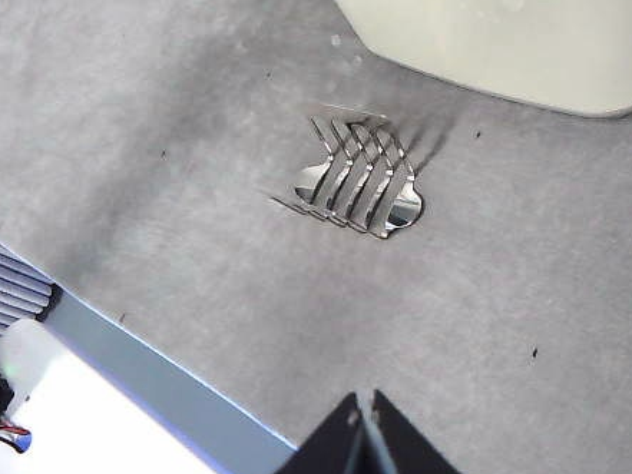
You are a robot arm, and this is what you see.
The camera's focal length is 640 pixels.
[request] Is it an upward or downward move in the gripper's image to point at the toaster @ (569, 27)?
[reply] Nudge it up.
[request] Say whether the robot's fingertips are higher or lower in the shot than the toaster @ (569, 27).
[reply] The robot's fingertips are lower in the shot.
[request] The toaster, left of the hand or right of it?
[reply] Should be right.
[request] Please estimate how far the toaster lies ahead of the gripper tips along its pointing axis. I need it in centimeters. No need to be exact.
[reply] Something like 26 cm.
